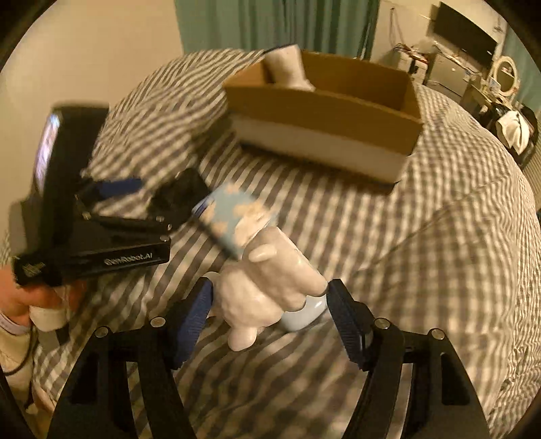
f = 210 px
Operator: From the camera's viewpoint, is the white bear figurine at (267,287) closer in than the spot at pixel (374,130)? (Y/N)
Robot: Y
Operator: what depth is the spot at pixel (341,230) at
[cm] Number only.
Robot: 20.6
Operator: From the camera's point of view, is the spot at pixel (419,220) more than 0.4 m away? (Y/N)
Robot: N
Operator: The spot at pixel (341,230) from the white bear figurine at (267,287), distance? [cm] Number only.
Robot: 12.5
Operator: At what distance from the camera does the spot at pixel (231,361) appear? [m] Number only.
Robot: 0.133
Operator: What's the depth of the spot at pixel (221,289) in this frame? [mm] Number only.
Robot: 113
